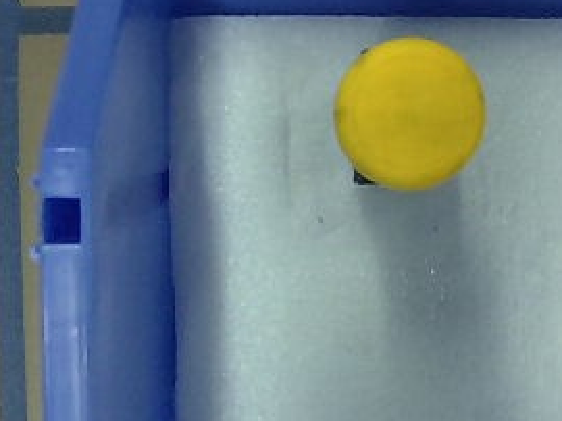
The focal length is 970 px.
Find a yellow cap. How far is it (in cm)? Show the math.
Pixel: (409, 113)
Endpoints: (410, 38), (410, 188)
Span in the image = 188 - 38 = 150 px
Actual span ≈ 3.7 cm
Distance from the camera = focal length × actual span / span in the image = 970 × 3.7 / 150 = 23.9 cm
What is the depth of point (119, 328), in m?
0.25
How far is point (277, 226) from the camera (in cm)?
31.9
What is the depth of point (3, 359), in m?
0.35
